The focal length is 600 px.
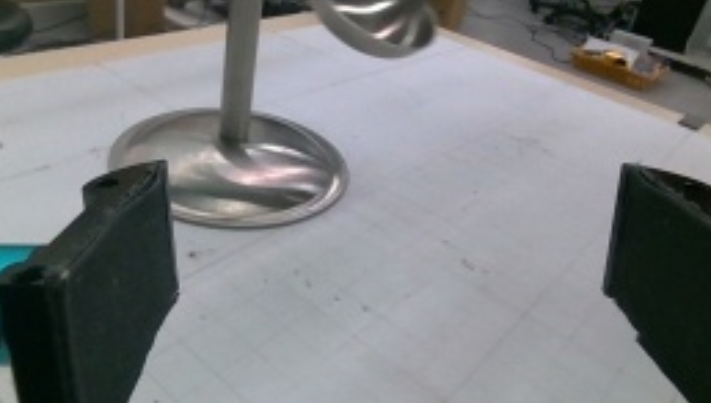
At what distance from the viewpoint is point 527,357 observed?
0.919 ft

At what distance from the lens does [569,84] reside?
65.0 cm

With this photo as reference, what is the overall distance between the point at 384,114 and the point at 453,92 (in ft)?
0.344

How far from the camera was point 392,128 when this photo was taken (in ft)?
1.525

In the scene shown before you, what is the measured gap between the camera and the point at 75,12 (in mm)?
2333

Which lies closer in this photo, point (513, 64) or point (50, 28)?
point (513, 64)

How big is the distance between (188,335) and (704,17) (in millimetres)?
3681

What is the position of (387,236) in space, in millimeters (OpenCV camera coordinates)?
(18, 19, 341)

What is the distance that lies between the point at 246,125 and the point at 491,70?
35.5cm

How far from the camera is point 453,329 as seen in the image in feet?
0.939

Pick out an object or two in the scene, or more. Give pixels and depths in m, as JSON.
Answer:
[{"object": "stand", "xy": [238, 161], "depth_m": 0.365}]

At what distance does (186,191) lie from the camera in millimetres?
333

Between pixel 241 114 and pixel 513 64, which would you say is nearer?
pixel 241 114

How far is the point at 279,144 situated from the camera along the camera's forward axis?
396mm

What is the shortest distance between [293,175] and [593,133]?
0.985ft

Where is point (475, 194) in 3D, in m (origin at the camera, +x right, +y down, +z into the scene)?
(0.079, -0.005, 0.400)

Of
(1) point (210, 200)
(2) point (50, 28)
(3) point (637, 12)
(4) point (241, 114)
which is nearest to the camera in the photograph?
(1) point (210, 200)

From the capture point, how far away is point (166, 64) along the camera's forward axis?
0.498 metres
